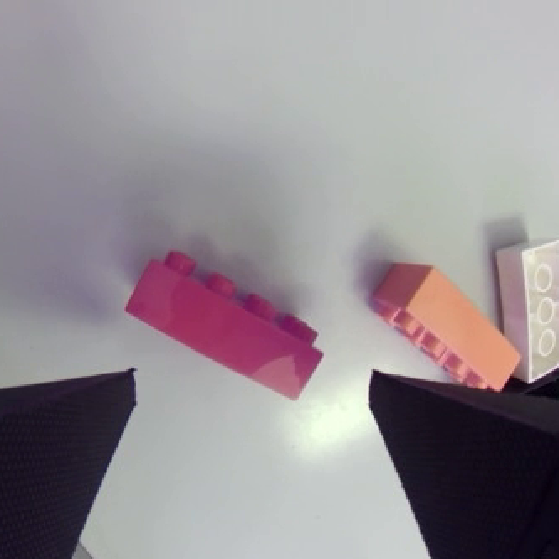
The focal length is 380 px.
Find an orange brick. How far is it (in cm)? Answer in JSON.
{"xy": [423, 304], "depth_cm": 12.3}
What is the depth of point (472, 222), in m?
0.16
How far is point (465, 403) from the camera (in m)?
0.07
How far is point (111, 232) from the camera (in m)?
0.14
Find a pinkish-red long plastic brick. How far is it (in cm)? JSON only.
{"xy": [229, 328], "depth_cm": 11.7}
